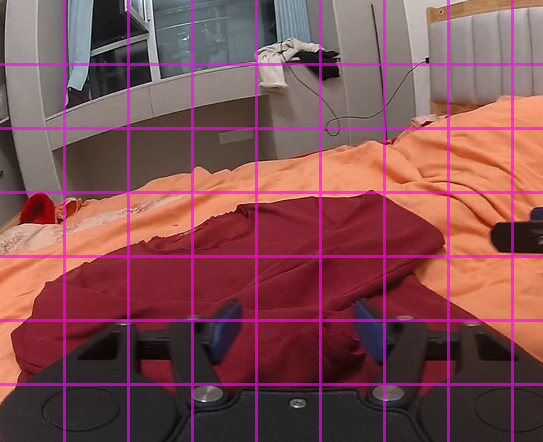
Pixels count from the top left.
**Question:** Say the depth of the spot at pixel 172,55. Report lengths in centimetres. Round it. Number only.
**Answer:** 221

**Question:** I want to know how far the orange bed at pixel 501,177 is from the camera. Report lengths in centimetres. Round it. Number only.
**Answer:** 37

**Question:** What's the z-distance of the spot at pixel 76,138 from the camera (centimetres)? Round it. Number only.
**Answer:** 153

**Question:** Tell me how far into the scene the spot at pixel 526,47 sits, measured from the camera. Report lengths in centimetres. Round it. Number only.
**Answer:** 71

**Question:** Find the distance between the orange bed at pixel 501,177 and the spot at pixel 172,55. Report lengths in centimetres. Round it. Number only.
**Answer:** 254

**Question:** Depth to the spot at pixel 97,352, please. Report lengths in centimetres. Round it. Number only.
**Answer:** 8

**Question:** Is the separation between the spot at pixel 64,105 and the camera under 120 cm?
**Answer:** Nope

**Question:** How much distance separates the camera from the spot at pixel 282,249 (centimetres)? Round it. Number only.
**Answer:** 33

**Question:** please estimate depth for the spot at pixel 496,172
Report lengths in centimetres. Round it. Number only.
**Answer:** 38

